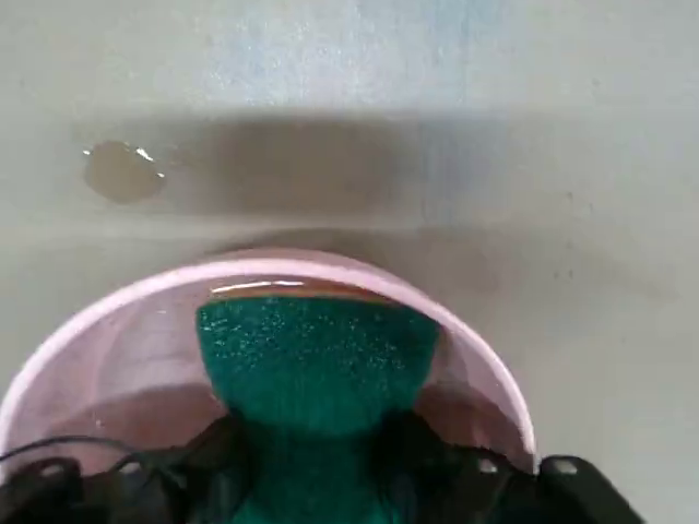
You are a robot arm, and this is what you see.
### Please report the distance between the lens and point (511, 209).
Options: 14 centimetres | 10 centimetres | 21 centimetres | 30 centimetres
14 centimetres

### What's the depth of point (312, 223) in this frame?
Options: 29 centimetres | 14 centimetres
14 centimetres

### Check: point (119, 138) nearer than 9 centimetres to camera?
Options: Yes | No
No

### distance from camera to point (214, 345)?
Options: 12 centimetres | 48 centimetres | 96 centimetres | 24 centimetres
12 centimetres

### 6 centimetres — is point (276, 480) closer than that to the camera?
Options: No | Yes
No

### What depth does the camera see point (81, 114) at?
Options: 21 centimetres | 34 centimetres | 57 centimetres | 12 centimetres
12 centimetres

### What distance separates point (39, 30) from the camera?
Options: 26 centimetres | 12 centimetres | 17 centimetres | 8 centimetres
12 centimetres

